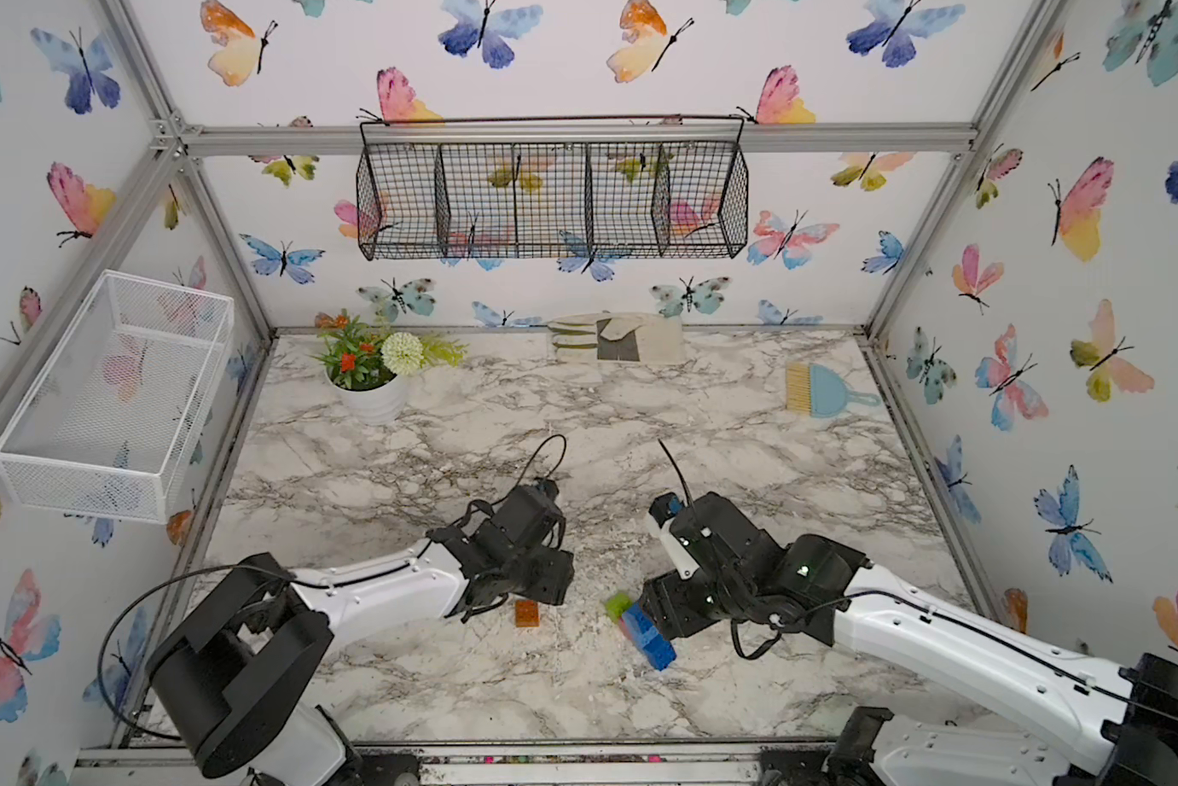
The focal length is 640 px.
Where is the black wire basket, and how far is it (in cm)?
(446, 186), 99.4 cm
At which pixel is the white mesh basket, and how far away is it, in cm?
(128, 385), 89.4 cm
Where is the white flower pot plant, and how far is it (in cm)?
(367, 365), 98.7 cm
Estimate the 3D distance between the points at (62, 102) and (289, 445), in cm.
55.1
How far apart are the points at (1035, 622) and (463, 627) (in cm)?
79.5
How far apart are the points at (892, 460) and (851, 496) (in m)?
0.108
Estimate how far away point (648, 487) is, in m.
1.018
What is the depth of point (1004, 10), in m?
0.836
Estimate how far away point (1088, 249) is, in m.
0.785
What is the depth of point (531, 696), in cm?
82.6
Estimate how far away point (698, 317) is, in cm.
126.1
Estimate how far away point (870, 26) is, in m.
0.858
